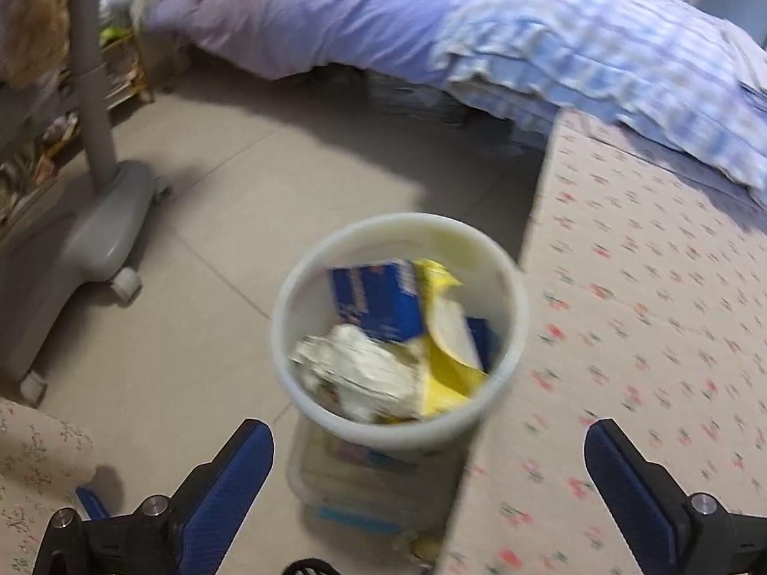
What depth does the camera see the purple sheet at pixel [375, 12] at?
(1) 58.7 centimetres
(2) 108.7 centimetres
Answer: (1) 58.7 centimetres
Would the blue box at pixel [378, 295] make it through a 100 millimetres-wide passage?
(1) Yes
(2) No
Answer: (1) Yes
